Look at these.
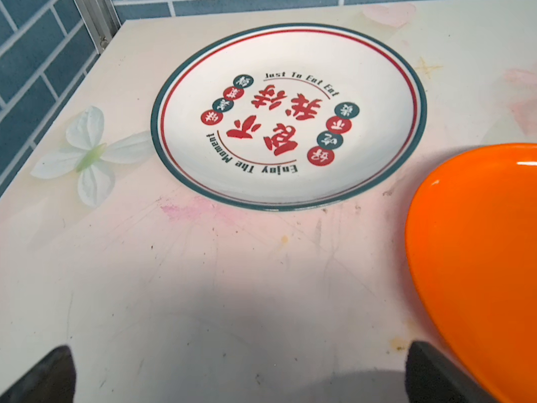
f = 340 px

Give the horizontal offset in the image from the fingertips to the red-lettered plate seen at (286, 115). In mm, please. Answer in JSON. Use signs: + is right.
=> {"right_mm": 43}
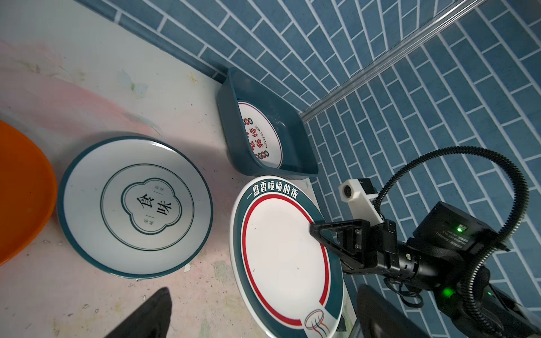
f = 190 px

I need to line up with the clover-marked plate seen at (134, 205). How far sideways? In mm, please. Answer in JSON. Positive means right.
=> {"right_mm": -166}
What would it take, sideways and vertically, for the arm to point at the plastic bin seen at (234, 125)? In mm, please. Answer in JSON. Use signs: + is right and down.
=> {"right_mm": -57, "down_mm": -12}
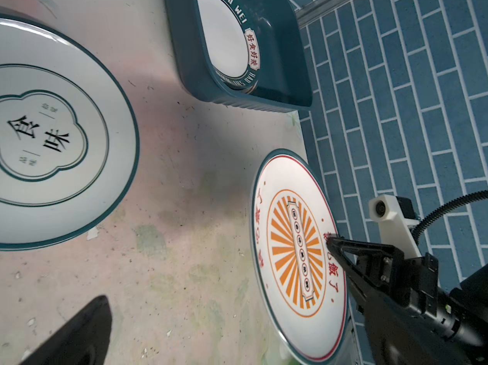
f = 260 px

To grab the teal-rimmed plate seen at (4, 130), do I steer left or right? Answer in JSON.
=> {"answer": "left"}
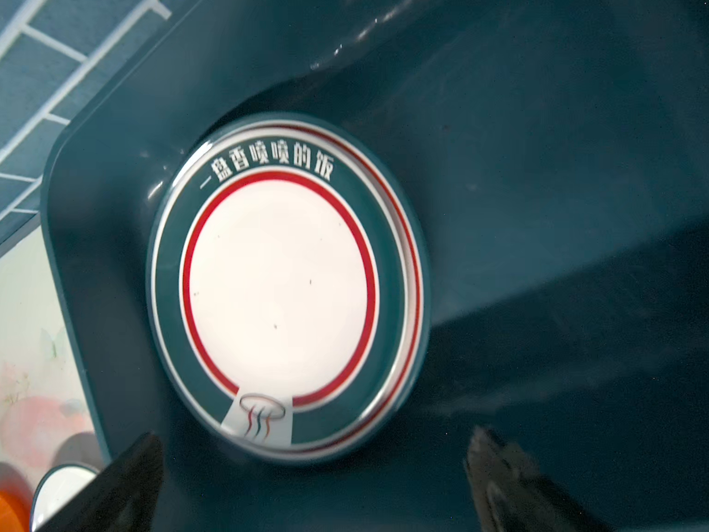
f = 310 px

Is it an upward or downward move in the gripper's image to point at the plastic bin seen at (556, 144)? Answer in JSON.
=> {"answer": "up"}
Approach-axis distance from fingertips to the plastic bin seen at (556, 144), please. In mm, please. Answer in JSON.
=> {"answer_mm": 101}
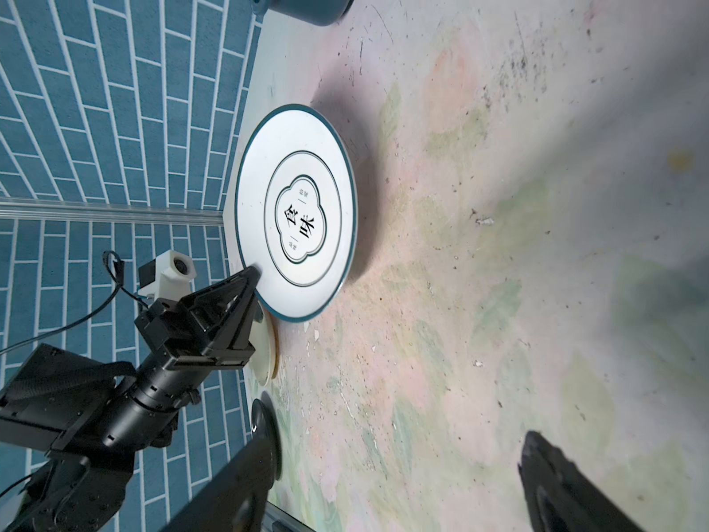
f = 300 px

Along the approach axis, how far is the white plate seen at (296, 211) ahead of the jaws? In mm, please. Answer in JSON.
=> {"answer_mm": 213}
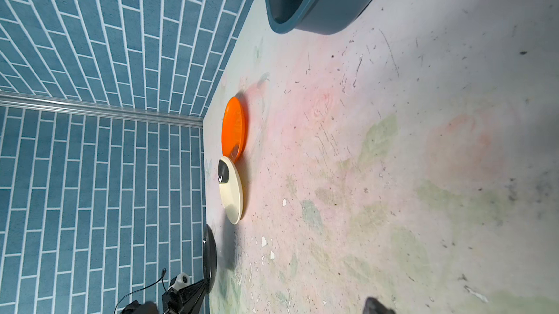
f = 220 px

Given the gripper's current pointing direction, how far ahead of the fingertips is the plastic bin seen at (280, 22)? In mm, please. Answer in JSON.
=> {"answer_mm": 203}
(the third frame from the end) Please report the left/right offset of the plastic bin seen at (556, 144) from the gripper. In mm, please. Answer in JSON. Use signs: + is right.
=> {"right_mm": 124}
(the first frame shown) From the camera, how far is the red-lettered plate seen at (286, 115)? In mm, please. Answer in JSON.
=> {"answer_mm": 278}
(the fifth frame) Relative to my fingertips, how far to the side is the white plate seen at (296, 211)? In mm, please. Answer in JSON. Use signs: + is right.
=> {"right_mm": -83}
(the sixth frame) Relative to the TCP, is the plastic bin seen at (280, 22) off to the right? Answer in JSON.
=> {"answer": true}
